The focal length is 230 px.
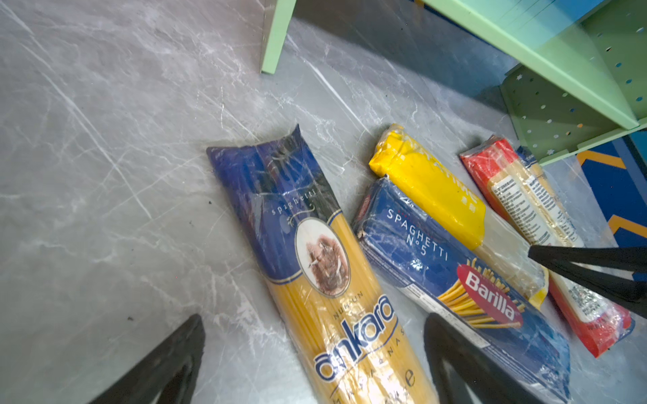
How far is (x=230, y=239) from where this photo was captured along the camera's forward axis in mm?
172

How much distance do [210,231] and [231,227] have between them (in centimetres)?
1.5

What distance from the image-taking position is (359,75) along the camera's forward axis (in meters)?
0.297

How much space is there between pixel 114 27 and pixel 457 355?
0.979 feet

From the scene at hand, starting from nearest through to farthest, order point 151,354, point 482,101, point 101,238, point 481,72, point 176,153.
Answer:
point 151,354 < point 101,238 < point 176,153 < point 482,101 < point 481,72

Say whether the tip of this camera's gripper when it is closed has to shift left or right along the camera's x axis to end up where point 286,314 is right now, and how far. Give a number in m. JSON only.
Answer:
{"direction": "left", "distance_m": 0.019}

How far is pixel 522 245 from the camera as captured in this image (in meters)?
0.274

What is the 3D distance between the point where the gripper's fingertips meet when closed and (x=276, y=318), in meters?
0.087

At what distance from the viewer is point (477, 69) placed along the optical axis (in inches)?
18.22

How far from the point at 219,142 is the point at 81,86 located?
0.320 ft

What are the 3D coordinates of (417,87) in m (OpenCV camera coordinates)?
(0.156, -0.158, 0.347)

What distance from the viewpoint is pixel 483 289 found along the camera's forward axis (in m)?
0.209

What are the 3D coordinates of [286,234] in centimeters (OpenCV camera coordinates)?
(-2.1, 2.4, 16.0)

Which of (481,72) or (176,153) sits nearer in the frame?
(176,153)

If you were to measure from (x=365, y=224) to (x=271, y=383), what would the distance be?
0.417 feet

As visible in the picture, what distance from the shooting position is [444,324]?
8.5 centimetres

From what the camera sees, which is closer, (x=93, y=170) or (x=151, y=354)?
(x=151, y=354)

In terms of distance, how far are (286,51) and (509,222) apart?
358 mm

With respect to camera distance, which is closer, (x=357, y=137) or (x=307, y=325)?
(x=307, y=325)

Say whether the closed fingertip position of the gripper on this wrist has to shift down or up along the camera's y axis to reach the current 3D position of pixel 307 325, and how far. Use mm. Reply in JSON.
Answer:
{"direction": "down", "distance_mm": 29}

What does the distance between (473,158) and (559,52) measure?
0.128 meters

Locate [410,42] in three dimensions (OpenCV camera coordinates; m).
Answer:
(0.159, -0.244, 0.380)

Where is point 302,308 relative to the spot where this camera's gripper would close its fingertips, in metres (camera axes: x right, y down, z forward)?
(-0.008, 0.018, 0.057)

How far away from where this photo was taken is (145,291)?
0.143 meters

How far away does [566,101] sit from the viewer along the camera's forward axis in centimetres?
38.5

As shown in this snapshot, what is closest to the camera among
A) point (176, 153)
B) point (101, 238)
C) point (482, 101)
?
point (101, 238)

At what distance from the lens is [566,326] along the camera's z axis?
31.5 centimetres
